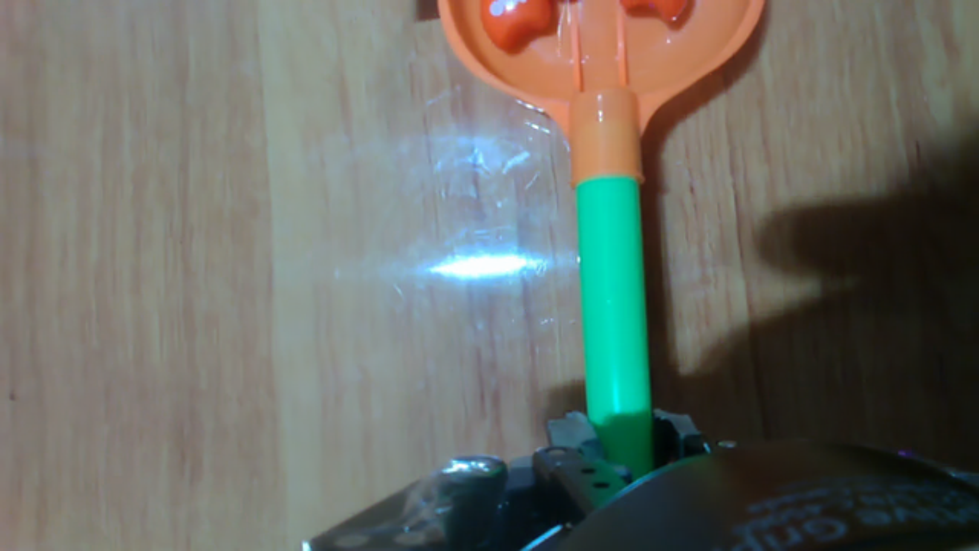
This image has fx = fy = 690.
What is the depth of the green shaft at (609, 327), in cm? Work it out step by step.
Physical span ≈ 1.6 cm
Edges: (583, 329), (646, 325)
Span in pixels = √((646 − 583)² + (329 − 325)²) = 63 px
Depth = focal length × physical span ÷ span in pixels = 690 × 1.6 ÷ 63 = 17.5 cm
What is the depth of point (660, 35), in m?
0.212
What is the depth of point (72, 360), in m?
0.294
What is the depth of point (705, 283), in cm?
25.2
